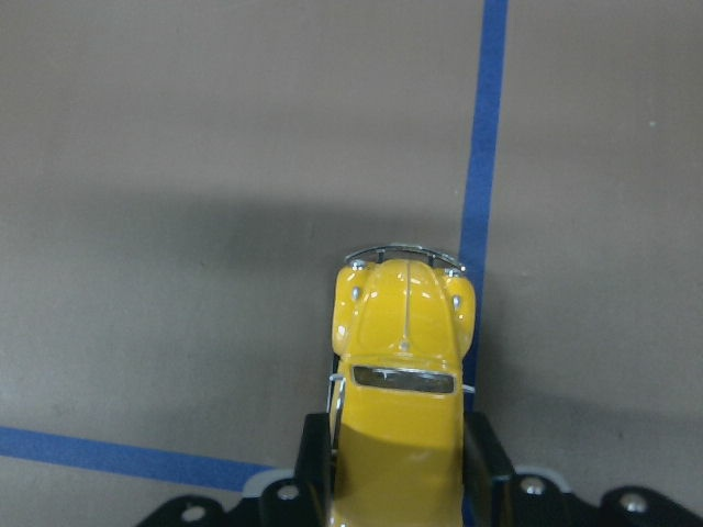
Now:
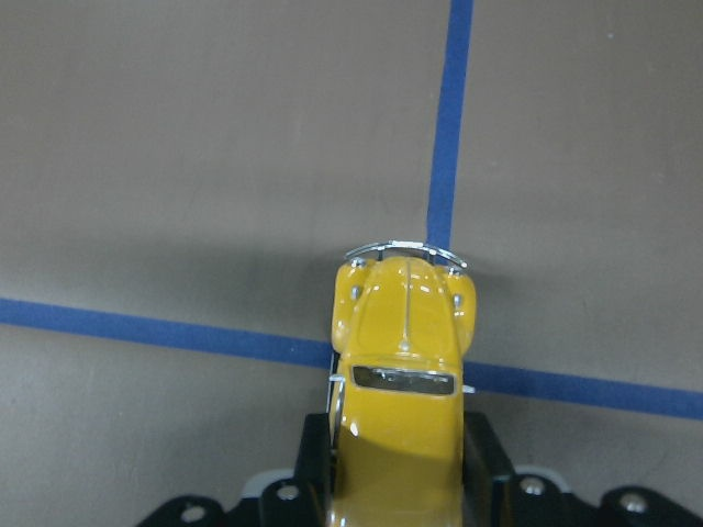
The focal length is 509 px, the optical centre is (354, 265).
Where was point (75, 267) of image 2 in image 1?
[67, 386]
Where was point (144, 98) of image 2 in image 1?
[137, 188]
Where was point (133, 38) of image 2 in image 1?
[123, 116]
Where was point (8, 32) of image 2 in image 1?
out of view
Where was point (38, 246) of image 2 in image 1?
[26, 361]
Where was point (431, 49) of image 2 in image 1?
[455, 134]
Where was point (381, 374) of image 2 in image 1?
moved
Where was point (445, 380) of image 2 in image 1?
moved
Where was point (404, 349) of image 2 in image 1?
moved
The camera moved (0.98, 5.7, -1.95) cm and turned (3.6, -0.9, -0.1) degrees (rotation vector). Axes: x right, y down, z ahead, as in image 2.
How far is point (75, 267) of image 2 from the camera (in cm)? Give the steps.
Same point in image 1: (67, 386)
Lens distortion: small
Corrected for the turn = (67, 386) rotated by (-3.6, 0.9, 0.1) degrees = (72, 419)
Shift in y = 419 − 267 = 152 px
Pixels from centre = 419 − 265 = 154 px
Depth = (focal length × move down − pixels from centre × move ahead) ÷ shift = (509 × 5.7 − 154 × (-1.95)) ÷ 152 = (2901.3 − (-300.3)) ÷ 152 = 3201.6 ÷ 152 = 21.1 cm
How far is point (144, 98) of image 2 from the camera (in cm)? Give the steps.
Same point in image 1: (137, 188)
Lens distortion: small
Corrected for the turn = (137, 188) rotated by (-3.6, 0.9, 0.1) degrees = (148, 220)
Shift in y = 220 − 98 = 122 px
Pixels from centre = 220 − 265 = -45 px
Depth = (focal length × move down − pixels from centre × move ahead) ÷ shift = (509 × 5.7 − (-45) × (-1.95)) ÷ 122 = (2901.3 − 87.75) ÷ 122 = 2813.55 ÷ 122 = 23.1 cm
